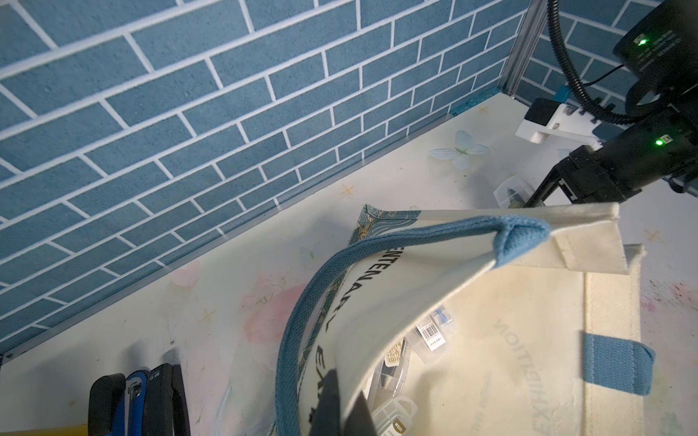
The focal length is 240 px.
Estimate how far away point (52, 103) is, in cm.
26.4
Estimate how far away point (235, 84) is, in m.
0.337
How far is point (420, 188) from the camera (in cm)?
47.9
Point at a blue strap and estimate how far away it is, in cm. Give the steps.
Position in the image: (619, 360)
Opposite edges: (612, 388), (621, 339)
Apparent span = √((621 - 612)² + (388 - 339)²) = 50 px
True span ≈ 4.1 cm
Distance from the camera = focal length × true span / apparent span = 240 × 4.1 / 50 = 19.7 cm
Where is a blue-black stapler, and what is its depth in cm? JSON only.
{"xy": [136, 404], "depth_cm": 33.2}
